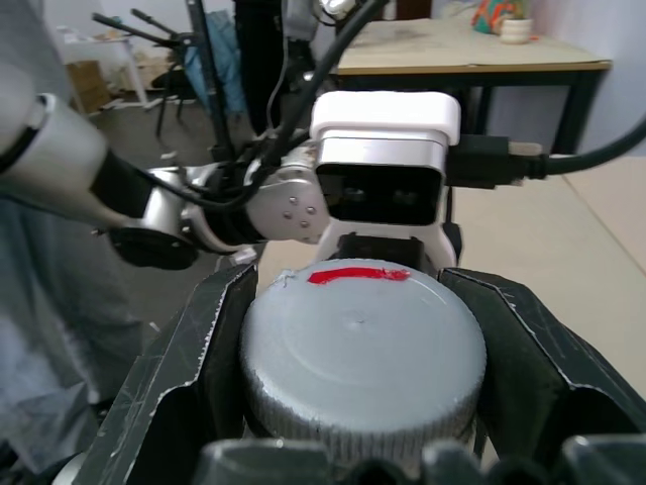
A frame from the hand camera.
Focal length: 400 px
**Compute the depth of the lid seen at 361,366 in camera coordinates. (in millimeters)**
68 mm.

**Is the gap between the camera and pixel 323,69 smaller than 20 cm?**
Yes.

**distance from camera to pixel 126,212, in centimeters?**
26.6 cm.

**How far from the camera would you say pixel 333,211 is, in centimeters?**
14.3 cm.

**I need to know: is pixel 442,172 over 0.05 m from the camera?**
Yes.

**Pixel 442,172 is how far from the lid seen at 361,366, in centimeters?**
7.0 cm.

